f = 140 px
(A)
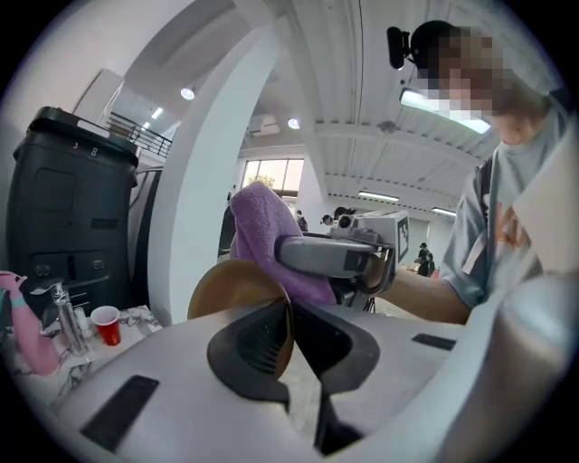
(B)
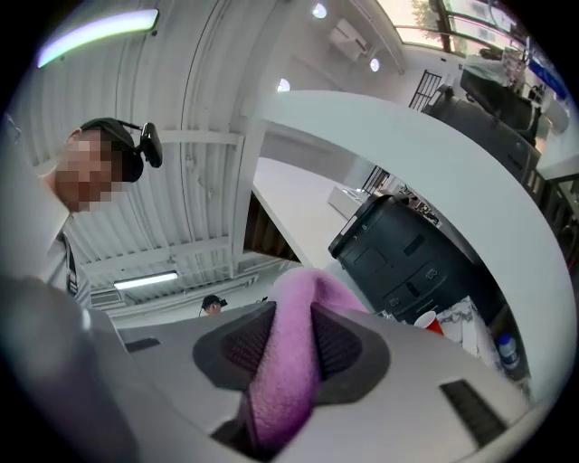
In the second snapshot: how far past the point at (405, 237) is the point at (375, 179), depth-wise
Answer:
Approximately 421.0 cm.
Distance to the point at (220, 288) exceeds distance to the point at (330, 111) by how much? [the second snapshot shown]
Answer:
About 255.0 cm further away.
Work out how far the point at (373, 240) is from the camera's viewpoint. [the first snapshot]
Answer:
Roughly 14.0 cm.
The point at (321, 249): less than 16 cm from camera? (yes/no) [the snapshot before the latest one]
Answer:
Yes.
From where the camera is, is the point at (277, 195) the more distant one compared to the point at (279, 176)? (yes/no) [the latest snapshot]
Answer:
No.
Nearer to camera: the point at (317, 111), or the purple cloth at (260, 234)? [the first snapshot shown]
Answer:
It looks like the purple cloth at (260, 234) is nearer.
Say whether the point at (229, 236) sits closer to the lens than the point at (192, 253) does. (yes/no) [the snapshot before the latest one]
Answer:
No.
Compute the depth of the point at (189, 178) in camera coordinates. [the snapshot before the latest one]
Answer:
Close to 36.3 cm.
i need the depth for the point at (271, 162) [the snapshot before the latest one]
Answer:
Maybe 545.7 cm.
